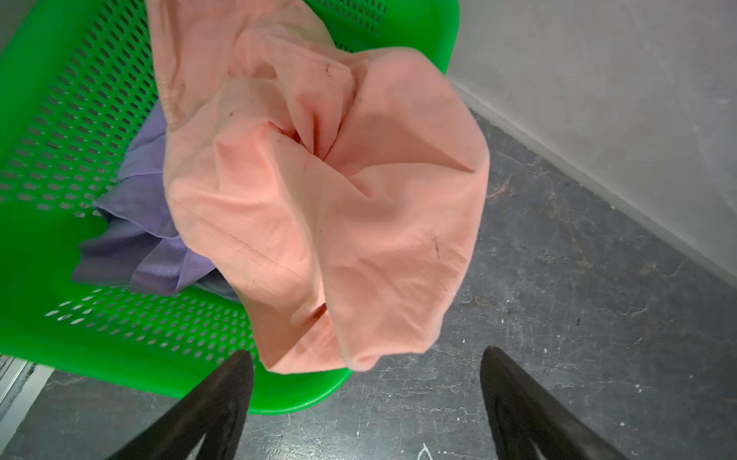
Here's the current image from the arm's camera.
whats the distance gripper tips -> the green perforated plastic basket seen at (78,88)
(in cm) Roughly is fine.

It's 26 centimetres.

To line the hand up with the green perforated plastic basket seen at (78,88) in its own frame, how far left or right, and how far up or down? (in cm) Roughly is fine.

Move the gripper 20 centimetres to the left and 8 centimetres up.

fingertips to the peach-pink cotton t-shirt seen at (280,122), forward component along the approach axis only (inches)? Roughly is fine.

It's 5 inches.

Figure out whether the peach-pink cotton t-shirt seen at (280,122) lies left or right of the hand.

Should be left.

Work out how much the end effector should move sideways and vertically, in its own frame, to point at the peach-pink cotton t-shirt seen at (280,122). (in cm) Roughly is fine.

To line the gripper up with the peach-pink cotton t-shirt seen at (280,122) in its own frame, it should move 6 centimetres to the left and 7 centimetres up.

